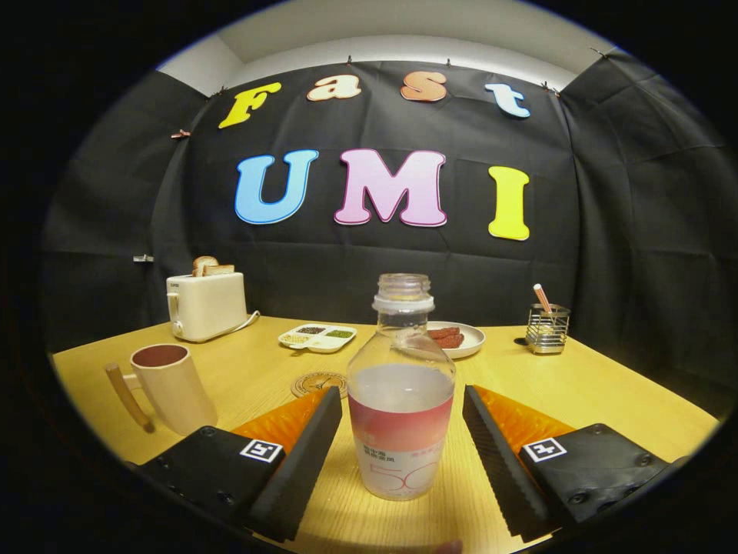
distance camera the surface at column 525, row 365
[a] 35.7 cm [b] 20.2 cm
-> a
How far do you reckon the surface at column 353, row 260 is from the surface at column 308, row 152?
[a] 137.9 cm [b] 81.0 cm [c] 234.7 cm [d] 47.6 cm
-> d
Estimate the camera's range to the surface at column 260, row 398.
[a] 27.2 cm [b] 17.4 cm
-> a
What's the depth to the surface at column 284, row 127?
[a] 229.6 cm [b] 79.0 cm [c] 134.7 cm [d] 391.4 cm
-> b
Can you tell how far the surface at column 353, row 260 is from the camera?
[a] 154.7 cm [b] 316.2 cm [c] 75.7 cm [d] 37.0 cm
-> c
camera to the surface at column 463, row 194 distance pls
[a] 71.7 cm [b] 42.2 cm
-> a
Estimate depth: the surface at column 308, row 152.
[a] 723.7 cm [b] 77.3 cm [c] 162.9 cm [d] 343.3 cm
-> b
